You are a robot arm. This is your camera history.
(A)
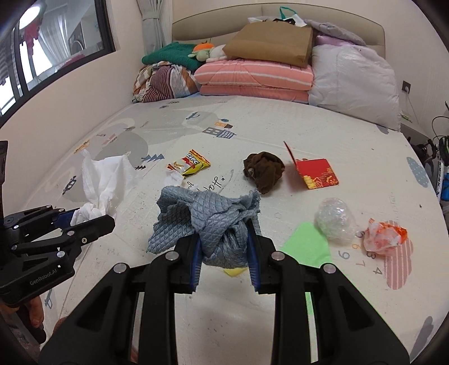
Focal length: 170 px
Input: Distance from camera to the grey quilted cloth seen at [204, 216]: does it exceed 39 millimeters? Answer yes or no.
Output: yes
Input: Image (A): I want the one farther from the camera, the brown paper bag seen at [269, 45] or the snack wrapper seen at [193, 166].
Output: the brown paper bag
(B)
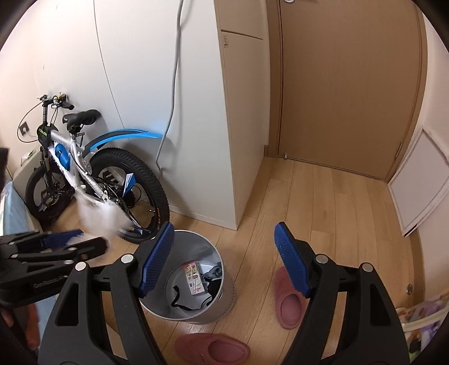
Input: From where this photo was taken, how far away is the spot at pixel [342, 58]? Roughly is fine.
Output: 497 millimeters
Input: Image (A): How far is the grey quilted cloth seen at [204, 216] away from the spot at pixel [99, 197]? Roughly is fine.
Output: 121 millimeters
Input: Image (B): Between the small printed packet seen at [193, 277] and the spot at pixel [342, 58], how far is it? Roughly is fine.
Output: 1106 millimeters
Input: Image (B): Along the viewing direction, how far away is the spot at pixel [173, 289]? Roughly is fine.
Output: 518 millimeters
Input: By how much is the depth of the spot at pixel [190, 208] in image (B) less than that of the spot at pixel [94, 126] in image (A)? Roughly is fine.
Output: 159 millimeters
